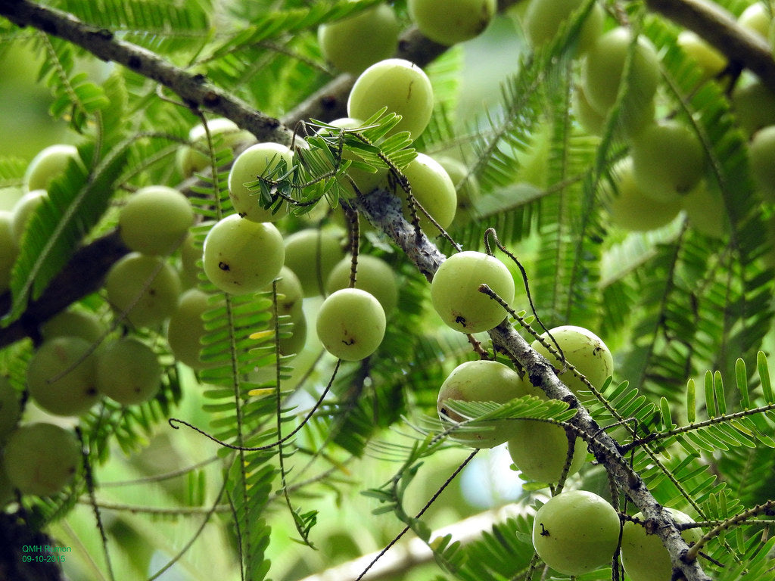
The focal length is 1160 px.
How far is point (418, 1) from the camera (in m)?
0.367
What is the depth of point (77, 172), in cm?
35.8
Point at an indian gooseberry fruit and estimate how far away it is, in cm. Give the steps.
Pixel: (614, 70)
Endpoints: (596, 110), (641, 35)
Span in pixels = sqrt((641 - 596)**2 + (110 - 35)**2) = 87 px
Real span ~ 2.9 cm
Depth = focal length * real span / span in pixels = 1160 * 2.9 / 87 = 38.7 cm
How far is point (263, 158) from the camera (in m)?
0.281
